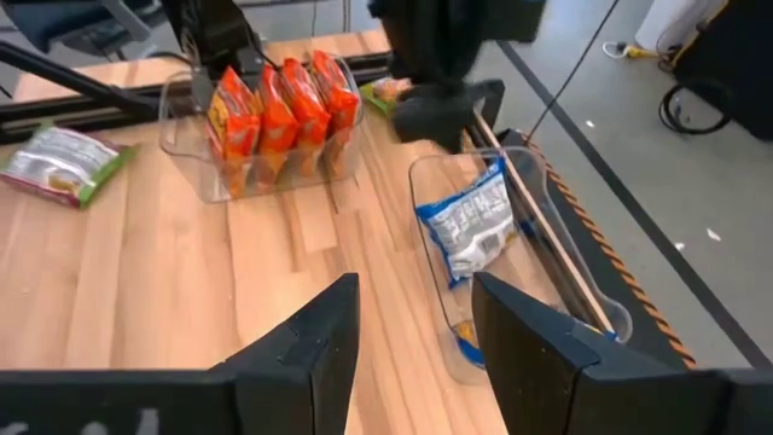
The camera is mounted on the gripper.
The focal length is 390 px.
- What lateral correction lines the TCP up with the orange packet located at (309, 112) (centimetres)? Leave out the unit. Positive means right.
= -10.8
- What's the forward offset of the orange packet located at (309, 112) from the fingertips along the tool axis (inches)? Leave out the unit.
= 17.0
